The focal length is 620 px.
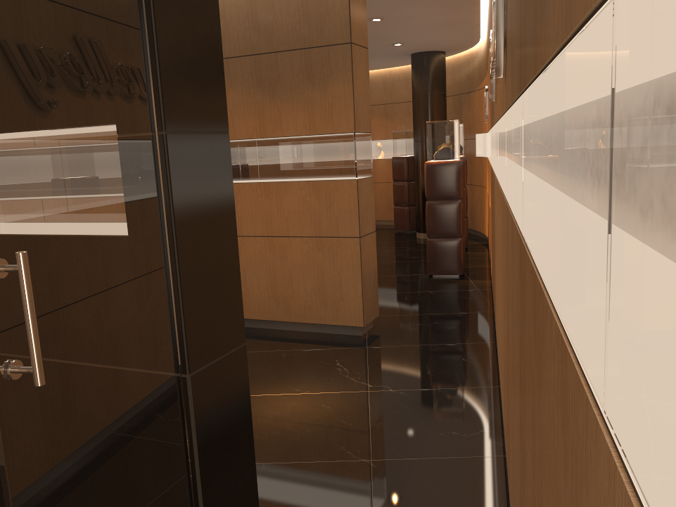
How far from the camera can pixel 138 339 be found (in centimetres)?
201

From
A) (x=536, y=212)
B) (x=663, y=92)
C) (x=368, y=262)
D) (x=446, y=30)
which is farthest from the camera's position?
(x=446, y=30)

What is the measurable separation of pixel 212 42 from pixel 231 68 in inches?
140

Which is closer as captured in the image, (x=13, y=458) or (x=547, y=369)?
(x=547, y=369)

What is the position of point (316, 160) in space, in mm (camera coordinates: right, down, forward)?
(-190, -834, 5611)

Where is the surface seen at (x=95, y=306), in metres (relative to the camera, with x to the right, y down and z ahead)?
(-0.70, 0.15, 1.79)

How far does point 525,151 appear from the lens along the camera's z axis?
1.66 meters

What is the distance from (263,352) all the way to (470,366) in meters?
1.79

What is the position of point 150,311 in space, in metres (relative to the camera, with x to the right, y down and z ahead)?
(-0.63, 0.20, 2.09)

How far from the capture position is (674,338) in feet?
1.28

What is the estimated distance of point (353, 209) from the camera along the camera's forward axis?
18.2 feet

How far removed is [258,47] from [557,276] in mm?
5130

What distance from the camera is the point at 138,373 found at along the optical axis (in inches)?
79.0

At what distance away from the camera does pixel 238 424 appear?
2.60 m

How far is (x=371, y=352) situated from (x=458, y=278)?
306 cm

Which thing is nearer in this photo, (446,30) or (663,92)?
(663,92)

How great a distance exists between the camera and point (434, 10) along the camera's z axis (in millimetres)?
7575

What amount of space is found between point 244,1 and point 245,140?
1221 millimetres

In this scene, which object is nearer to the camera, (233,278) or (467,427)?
(233,278)

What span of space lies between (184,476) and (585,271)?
197cm

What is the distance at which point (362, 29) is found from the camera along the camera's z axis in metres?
5.51

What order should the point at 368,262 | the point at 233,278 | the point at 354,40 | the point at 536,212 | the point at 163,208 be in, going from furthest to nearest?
the point at 368,262 → the point at 354,40 → the point at 233,278 → the point at 163,208 → the point at 536,212

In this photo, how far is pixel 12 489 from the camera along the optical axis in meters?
1.46
